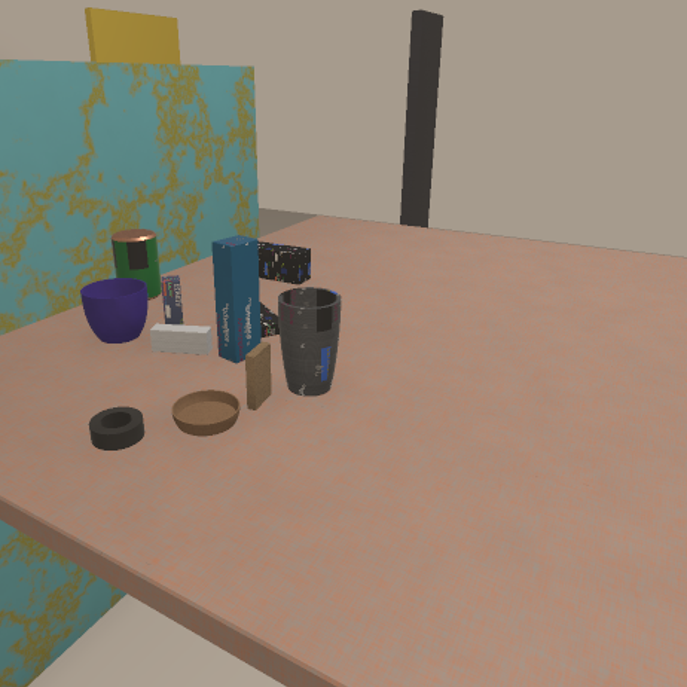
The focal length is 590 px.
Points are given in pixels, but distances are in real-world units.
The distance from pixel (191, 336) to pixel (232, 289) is 10.5cm.
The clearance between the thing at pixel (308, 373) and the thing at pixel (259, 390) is 1.5cm.
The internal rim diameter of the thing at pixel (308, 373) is 6.4cm.
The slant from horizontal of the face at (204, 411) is 0 deg.
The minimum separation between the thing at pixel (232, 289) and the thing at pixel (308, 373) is 7.4cm.
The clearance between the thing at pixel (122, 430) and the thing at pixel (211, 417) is 3.0cm.
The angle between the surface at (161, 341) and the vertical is 0 deg.
